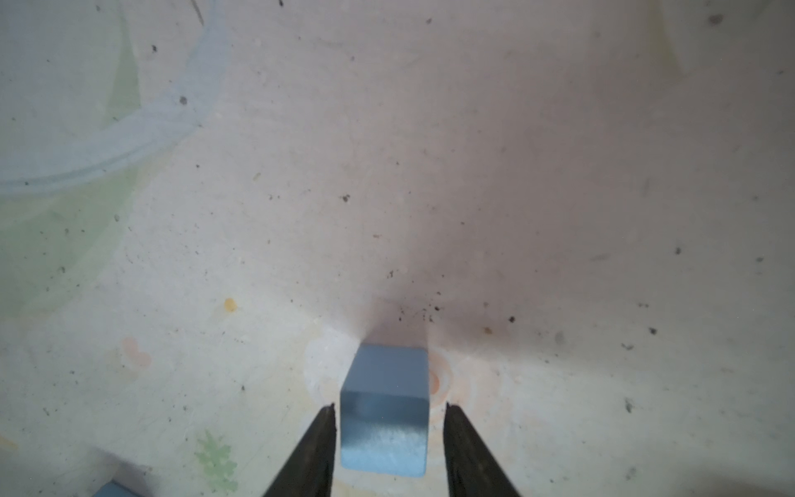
gripper line to the light blue cube at (385, 404), vertical (wrist cam):
Up by 1.1 centimeters
the light blue cube at (385, 404) depth:
8.8 centimeters
